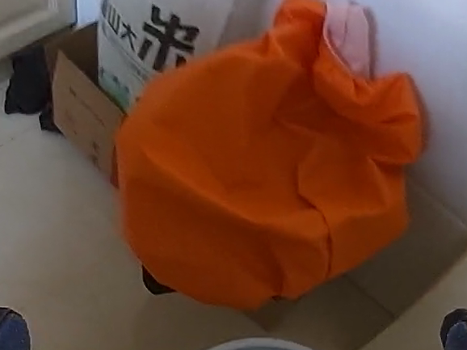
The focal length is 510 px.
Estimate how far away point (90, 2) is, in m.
1.00
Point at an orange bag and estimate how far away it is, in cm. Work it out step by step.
Location: (262, 159)
Endpoints: (131, 245), (410, 79)
Size in the image = sqrt((410 - 131)^2 + (245 - 79)^2) = 325 px
Real size: about 36.7 cm
Distance from the camera = focal length * real size / size in the image = 510 * 36.7 / 325 = 57.6 cm
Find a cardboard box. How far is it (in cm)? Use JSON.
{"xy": [86, 115], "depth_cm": 85.8}
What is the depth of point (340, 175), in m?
0.57
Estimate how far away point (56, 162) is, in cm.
94.8
